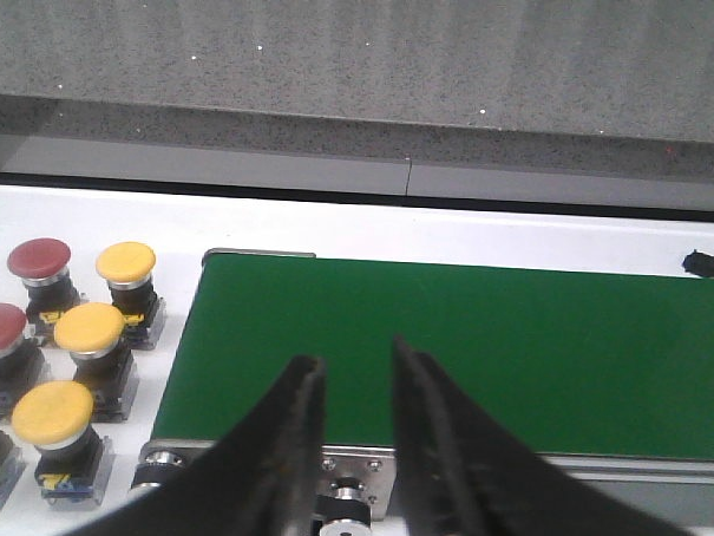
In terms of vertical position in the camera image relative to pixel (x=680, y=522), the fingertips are further up.
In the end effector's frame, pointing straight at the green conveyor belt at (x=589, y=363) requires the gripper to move down.
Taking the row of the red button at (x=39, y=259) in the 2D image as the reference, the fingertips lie below it.
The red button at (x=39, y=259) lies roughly 35 centimetres from the fingertips.
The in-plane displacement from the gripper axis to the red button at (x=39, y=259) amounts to 21 centimetres left and 7 centimetres down.
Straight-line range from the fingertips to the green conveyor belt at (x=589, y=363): 29 centimetres.
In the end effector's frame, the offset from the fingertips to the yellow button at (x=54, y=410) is 16 centimetres left, 11 centimetres down and 17 centimetres forward.
